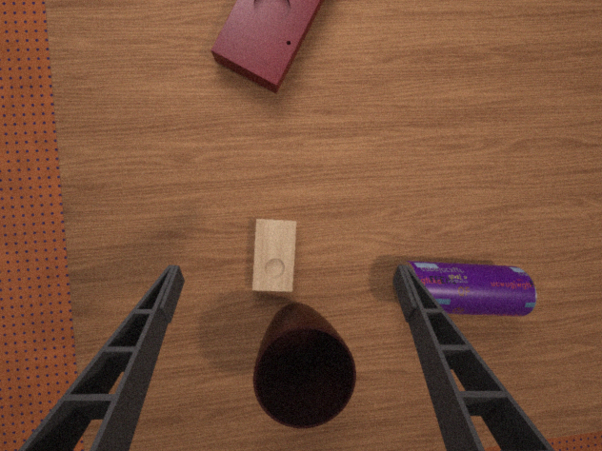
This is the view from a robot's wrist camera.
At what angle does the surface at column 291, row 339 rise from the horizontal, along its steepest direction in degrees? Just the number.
0
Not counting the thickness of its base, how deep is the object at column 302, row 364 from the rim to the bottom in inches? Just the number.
3
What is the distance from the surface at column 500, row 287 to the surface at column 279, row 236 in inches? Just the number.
9
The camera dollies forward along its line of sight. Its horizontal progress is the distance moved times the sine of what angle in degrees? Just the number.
8
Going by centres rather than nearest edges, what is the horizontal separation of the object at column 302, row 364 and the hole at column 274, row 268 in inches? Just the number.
3
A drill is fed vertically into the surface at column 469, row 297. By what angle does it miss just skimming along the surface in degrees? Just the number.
87
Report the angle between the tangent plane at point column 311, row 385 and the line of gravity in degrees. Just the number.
9
